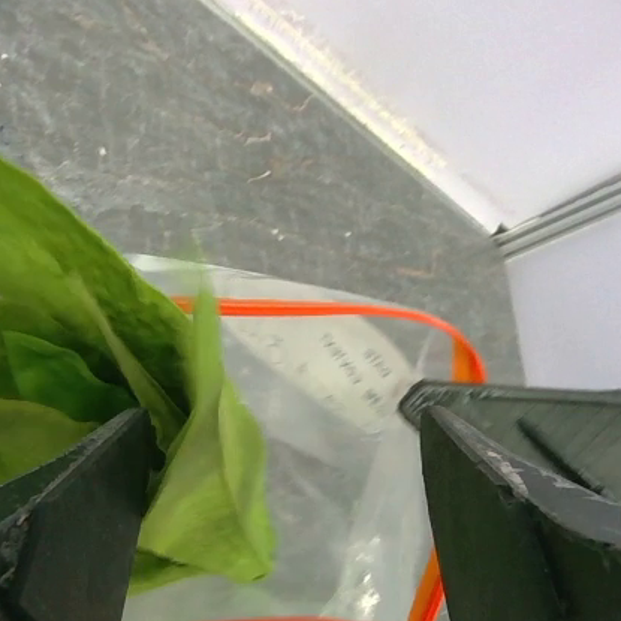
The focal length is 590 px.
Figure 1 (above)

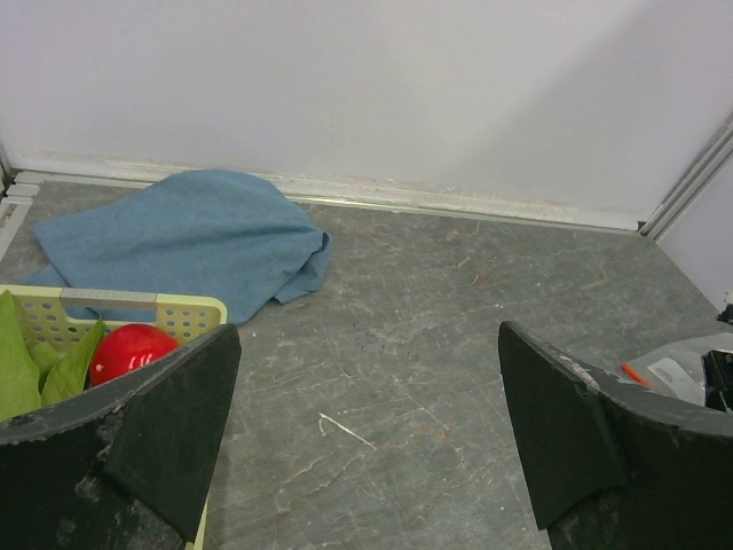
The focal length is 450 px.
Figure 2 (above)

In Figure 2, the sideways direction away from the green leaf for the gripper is right.
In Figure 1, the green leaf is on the left.
